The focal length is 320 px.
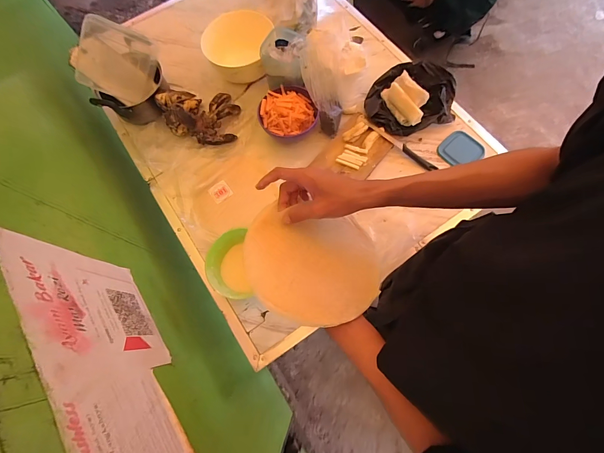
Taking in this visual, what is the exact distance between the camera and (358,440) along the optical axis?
1.259 metres

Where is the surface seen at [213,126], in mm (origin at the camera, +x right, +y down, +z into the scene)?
(-228, -257, 819)

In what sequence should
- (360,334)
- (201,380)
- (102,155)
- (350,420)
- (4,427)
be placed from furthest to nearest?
(350,420)
(102,155)
(201,380)
(360,334)
(4,427)

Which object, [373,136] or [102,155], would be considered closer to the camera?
[373,136]

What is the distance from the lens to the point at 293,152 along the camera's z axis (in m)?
0.838

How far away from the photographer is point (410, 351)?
0.353 meters

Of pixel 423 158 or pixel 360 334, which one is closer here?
pixel 360 334

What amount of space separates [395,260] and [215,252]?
395mm

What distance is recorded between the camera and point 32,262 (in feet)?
1.323

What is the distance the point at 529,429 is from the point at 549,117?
1.966 meters

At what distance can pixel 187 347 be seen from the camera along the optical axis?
0.694 meters

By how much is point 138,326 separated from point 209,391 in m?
0.224

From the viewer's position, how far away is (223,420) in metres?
0.645

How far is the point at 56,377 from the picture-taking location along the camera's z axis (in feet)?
1.102

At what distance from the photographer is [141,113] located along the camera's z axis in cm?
83.2

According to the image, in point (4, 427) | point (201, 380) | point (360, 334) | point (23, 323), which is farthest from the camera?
point (201, 380)

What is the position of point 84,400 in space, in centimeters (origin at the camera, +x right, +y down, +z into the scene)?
(-24.0, 19.3, 35.0)

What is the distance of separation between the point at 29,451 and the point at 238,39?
2.989 feet

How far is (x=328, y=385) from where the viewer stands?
1287mm

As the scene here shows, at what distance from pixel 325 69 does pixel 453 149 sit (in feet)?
1.212

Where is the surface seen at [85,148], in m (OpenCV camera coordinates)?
(-0.677, -0.245, 0.994)

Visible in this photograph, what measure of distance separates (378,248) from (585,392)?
0.488 meters

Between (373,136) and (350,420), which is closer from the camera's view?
(373,136)
